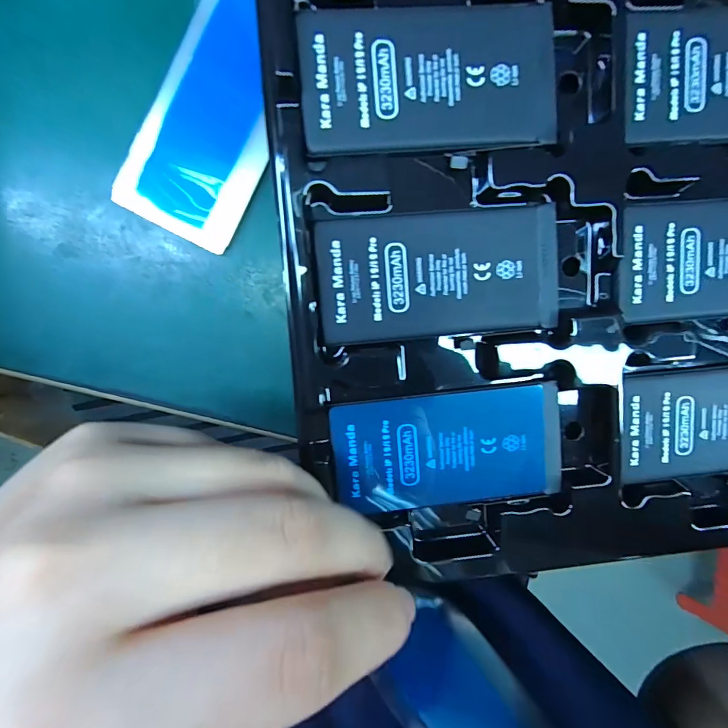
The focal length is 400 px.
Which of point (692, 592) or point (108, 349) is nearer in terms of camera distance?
point (108, 349)

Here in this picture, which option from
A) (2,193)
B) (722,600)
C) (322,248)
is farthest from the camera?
(722,600)

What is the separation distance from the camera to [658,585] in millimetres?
1097

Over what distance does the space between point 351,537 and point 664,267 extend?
14.6 cm

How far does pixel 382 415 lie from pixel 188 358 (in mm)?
156

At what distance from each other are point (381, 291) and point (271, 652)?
105mm

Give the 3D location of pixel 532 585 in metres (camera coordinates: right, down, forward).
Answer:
(0.621, 0.814, 1.439)

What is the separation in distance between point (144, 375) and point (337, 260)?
174 mm

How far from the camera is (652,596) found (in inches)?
43.49

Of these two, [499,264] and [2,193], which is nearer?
[499,264]

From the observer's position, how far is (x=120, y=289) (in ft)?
0.797

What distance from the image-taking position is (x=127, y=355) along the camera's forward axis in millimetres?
247

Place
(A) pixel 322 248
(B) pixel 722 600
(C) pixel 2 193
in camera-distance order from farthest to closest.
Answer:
1. (B) pixel 722 600
2. (C) pixel 2 193
3. (A) pixel 322 248

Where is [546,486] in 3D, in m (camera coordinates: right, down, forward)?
(0.070, 0.047, 0.151)

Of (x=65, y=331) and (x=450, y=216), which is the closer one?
(x=450, y=216)

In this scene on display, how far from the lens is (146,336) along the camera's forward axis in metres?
0.246

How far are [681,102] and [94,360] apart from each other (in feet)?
1.024

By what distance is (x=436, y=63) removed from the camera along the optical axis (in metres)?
0.131

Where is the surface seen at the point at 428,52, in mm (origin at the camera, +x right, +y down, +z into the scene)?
(21, -102, 131)

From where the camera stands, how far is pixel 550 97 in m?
0.135

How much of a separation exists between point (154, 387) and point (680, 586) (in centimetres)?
139.5

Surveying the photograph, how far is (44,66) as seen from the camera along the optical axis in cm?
23.6

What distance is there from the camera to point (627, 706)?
184 mm
